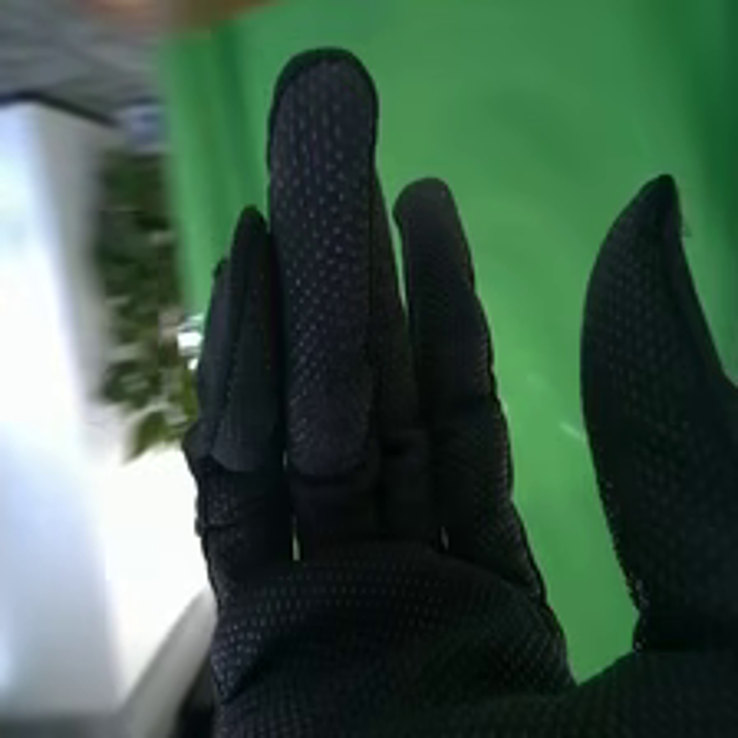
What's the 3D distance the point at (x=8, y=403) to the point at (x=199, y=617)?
Around 1.75 meters
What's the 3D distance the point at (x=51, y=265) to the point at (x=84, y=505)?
Around 0.91 meters
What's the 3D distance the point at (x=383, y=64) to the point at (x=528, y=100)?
Around 0.42 meters
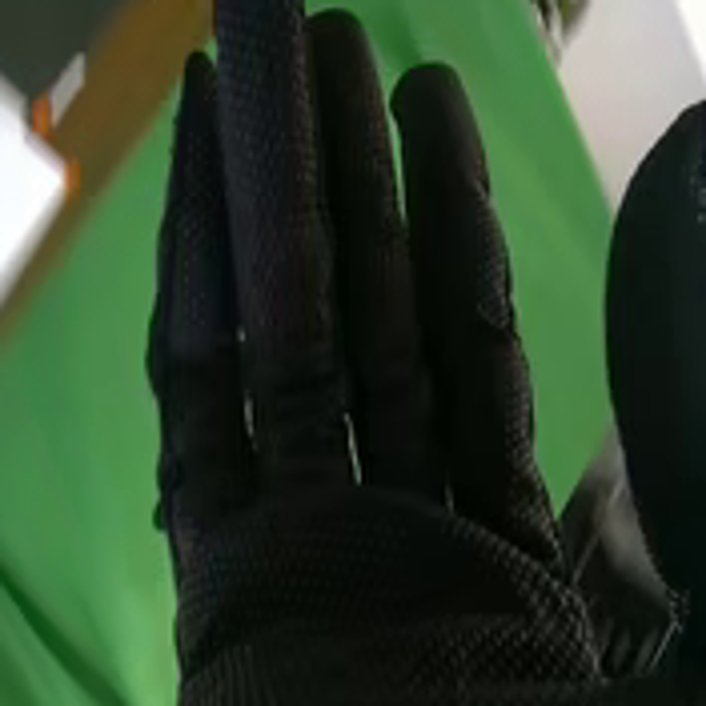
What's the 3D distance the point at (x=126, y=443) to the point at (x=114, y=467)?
Around 0.04 meters
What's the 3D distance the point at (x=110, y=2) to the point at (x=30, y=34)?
Around 0.05 meters
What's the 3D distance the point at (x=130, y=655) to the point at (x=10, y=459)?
Around 0.39 meters
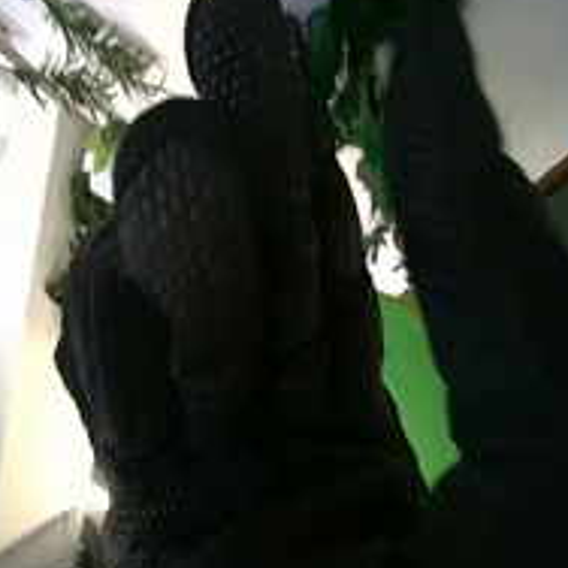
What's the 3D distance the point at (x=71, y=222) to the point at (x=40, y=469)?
Around 1.28 meters
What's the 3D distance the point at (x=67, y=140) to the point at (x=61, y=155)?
Around 0.09 meters
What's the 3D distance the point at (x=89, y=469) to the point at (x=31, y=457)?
Around 0.81 meters
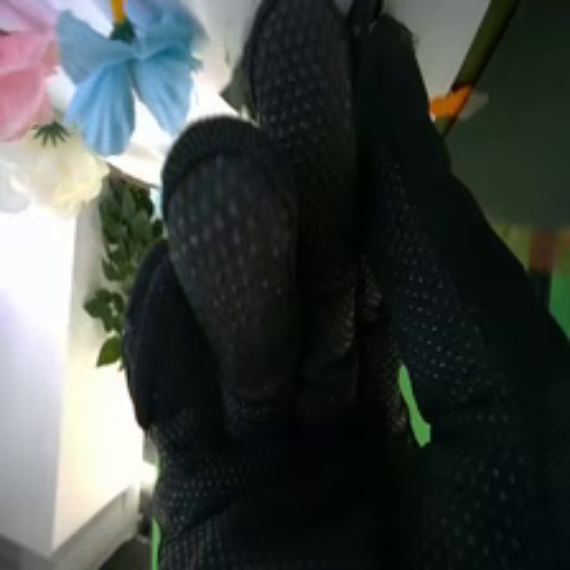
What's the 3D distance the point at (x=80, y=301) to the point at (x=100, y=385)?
Around 0.56 meters
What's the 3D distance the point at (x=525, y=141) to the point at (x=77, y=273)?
Around 3.19 meters
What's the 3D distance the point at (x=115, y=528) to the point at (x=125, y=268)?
Around 1.74 meters
